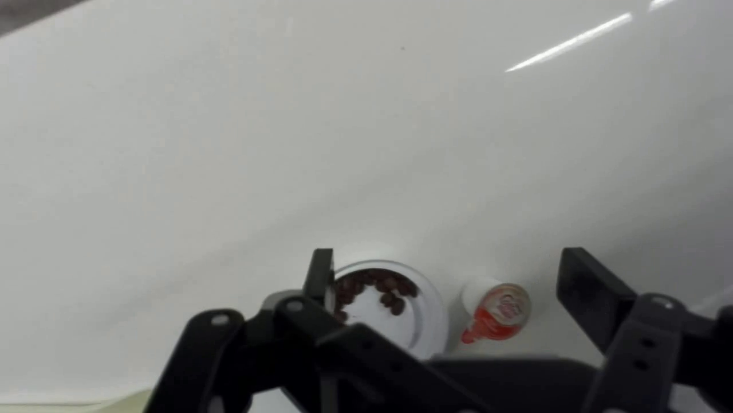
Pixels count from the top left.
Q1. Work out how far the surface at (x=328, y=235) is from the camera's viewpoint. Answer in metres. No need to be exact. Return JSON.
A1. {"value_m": 0.24}

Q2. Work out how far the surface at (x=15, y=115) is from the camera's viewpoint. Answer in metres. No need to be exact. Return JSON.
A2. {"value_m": 0.20}

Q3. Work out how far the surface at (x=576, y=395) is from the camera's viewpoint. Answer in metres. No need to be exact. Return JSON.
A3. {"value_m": 0.08}

